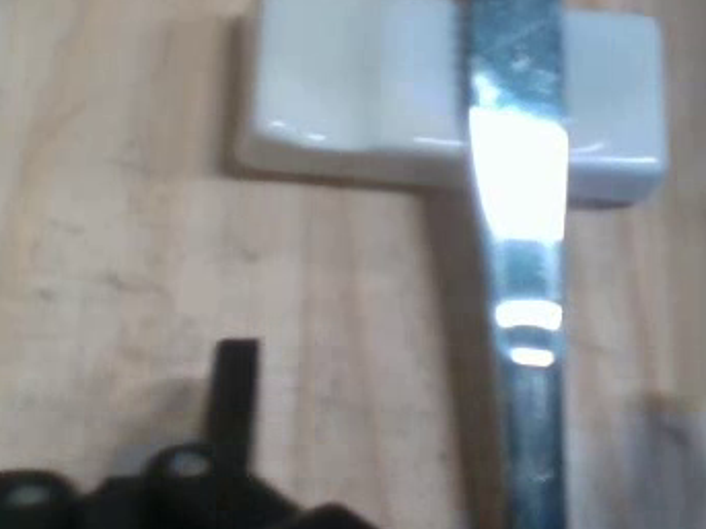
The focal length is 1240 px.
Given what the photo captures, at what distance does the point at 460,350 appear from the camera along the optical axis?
223mm

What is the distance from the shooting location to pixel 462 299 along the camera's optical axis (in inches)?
8.87

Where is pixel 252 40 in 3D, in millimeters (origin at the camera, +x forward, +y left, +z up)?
(219, 18, 40)

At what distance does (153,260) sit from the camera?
0.713 ft

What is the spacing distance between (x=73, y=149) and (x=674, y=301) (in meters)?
0.112

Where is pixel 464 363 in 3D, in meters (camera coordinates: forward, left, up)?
(0.222, -0.019, -0.017)

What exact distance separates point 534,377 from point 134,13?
9.8 cm

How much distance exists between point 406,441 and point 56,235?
70 millimetres

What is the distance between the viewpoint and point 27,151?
0.218 metres

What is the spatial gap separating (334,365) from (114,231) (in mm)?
45

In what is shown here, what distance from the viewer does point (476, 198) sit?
21.6 cm

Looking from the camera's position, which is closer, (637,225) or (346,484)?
(346,484)

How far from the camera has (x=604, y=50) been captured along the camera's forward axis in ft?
0.736

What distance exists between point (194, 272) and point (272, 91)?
3.5 cm

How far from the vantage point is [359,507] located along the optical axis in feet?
0.698

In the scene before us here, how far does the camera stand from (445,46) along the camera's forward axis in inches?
8.64

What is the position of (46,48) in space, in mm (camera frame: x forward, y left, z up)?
(224, 56, 40)

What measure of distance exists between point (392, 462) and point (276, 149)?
57mm

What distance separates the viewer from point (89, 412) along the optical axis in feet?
0.684
